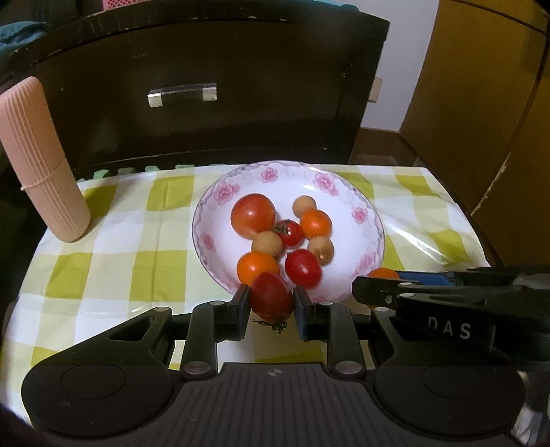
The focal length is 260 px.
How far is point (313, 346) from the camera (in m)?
0.200
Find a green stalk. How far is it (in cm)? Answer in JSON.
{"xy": [282, 227], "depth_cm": 23.5}
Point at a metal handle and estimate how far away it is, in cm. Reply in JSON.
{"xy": [182, 93], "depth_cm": 27.9}
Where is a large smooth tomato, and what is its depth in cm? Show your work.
Position in the image: (253, 214)
Opposite edges: (231, 224), (274, 206)
Apparent span = √((274 - 231)² + (224 - 206)²) = 47 px
Actual span ≈ 4.4 cm
Distance = focal length × actual span / apparent span = 260 × 4.4 / 47 = 24.3 cm
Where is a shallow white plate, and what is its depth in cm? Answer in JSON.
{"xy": [364, 220], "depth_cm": 26.1}
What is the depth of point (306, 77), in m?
0.311
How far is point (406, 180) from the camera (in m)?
0.340
